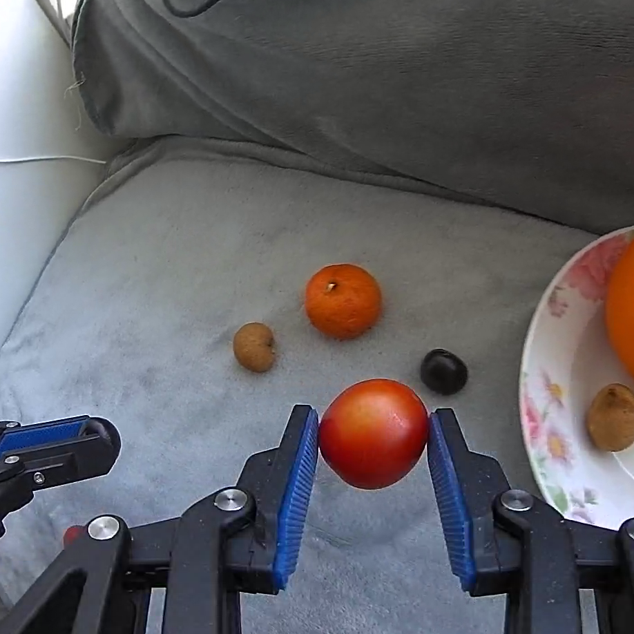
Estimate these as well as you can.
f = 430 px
Of the brown fruit at (252, 344) and the small red fruit at (374, 425), the shallower in depth is the small red fruit.
Measured in 3D, the distance from the small red fruit at (374, 425) to the brown fruit at (252, 344) is 13 cm.
Edge to edge, the small red fruit at (374, 425) spans 3 cm.
